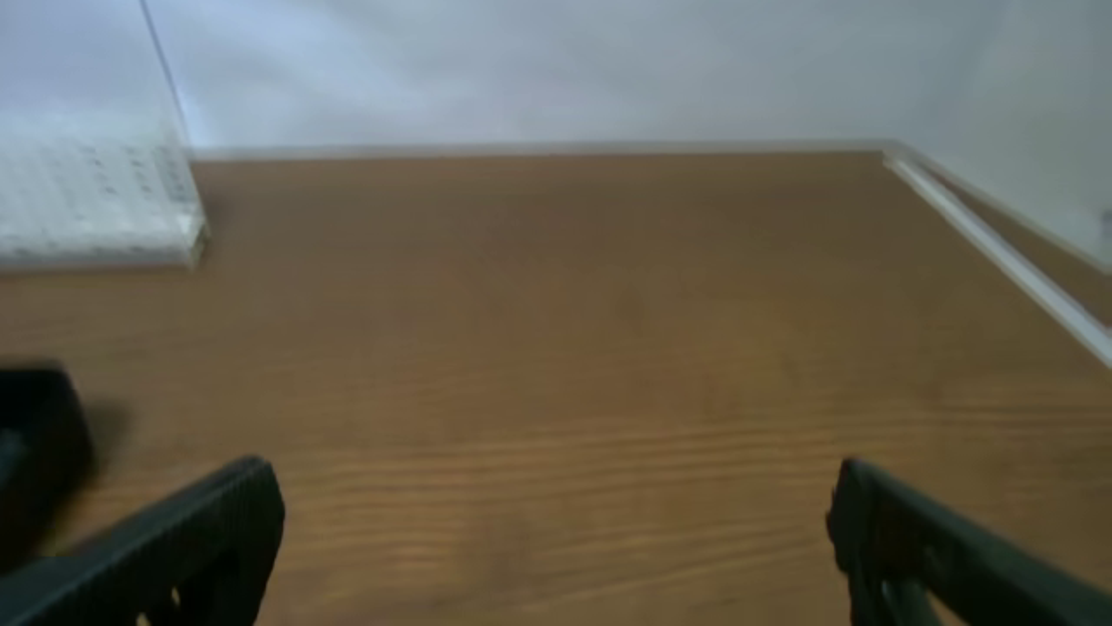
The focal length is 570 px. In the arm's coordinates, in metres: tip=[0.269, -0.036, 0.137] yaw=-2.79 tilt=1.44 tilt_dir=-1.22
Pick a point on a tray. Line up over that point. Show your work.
Tray: at (35, 454)
Where the gripper would land: below the picture
Gap right in the picture: about -0.209 m
Gap up in the picture: about 0.089 m
Picture right, in the arm's axes = (cos(yaw), sin(yaw)) = (cos(-2.79), sin(-2.79)) = (-0.939, -0.344)
Picture up, in the arm's axes = (-sin(yaw), cos(yaw)) = (0.344, -0.939)
Move = gap right * picture right + gap up * picture up = -0.209 * (-0.939, -0.344) + 0.089 * (0.344, -0.939) = (0.227, -0.012) m
Goal = tip + move = (0.269, -0.036) + (0.227, -0.012) = (0.496, -0.048) m
Distance to move = sqrt(0.227^2 + (-0.012)^2) = 0.227 m
Lined up before moving (within 0.02 m)? 0.227 >= 0.02, so no
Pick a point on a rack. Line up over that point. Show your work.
Rack: at (96, 199)
Where the gripper would land: below the picture
Gap right in the picture: about -0.307 m
Gap up in the picture: about 0.284 m
Picture right, in the arm's axes = (cos(yaw), sin(yaw)) = (cos(-2.79), sin(-2.79)) = (-0.939, -0.344)
Picture up, in the arm's axes = (-sin(yaw), cos(yaw)) = (0.344, -0.939)
Move = gap right * picture right + gap up * picture up = -0.307 * (-0.939, -0.344) + 0.284 * (0.344, -0.939) = (0.386, -0.161) m
Goal = tip + move = (0.269, -0.036) + (0.386, -0.161) = (0.655, -0.197) m
Distance to move = sqrt(0.386^2 + (-0.161)^2) = 0.418 m
Lined up before moving (within 0.02 m)? 0.418 >= 0.02, so no
